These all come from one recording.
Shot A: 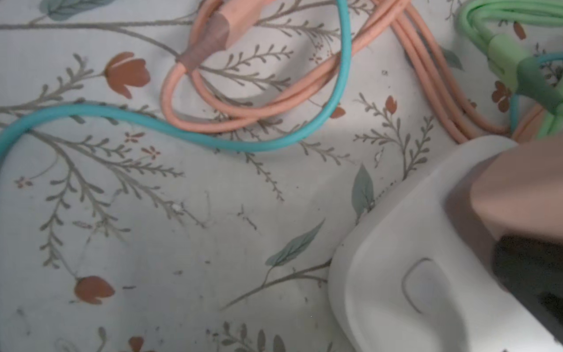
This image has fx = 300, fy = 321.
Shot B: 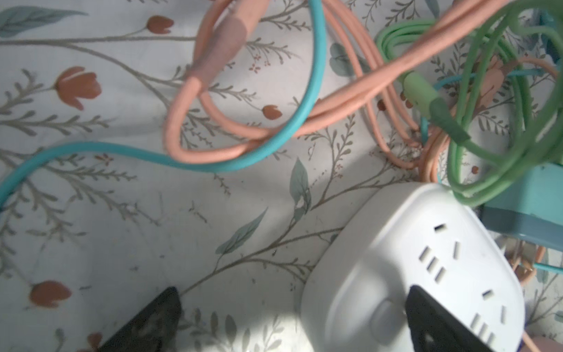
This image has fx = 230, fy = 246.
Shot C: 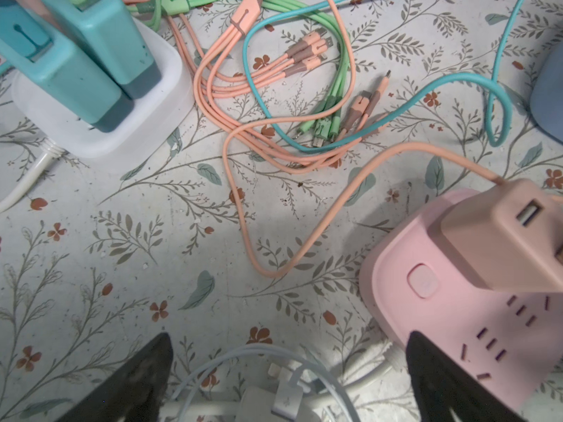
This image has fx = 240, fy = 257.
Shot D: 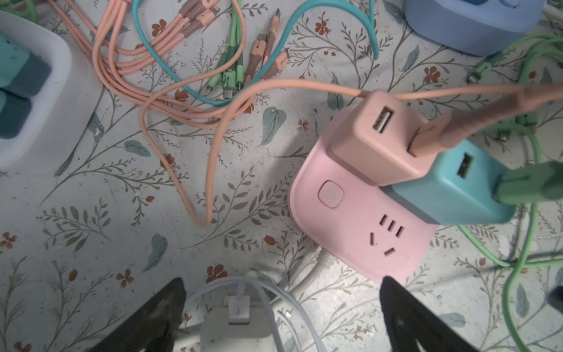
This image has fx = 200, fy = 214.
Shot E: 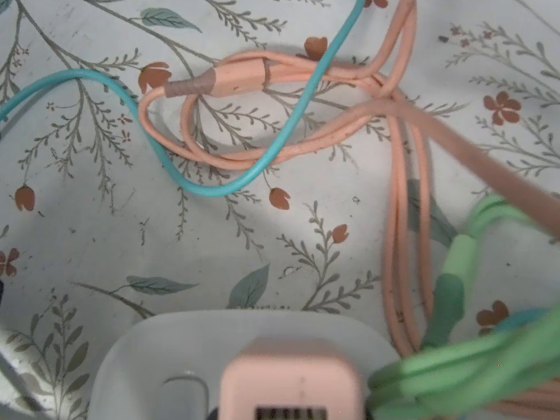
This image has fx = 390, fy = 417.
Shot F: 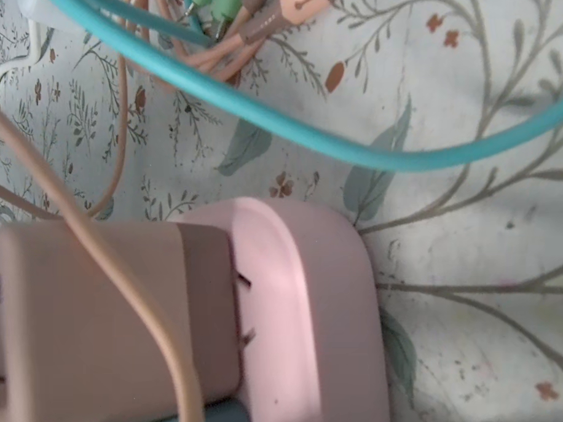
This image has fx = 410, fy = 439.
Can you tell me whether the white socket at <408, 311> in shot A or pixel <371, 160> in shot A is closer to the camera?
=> the white socket at <408, 311> in shot A
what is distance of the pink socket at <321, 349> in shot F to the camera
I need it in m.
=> 0.089 m
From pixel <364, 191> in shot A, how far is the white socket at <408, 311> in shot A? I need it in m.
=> 0.052 m
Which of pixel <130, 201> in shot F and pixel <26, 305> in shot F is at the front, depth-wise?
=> pixel <26, 305> in shot F
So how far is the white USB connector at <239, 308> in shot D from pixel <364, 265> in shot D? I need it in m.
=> 0.085 m
